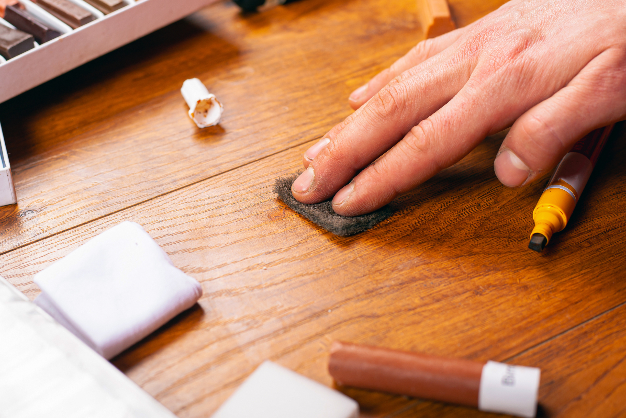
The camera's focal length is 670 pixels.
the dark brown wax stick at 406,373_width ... 16 millimetres
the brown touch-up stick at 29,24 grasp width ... 10 millimetres
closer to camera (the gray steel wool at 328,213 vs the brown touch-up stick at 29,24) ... the gray steel wool
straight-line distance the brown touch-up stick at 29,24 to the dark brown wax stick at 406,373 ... 291 millimetres
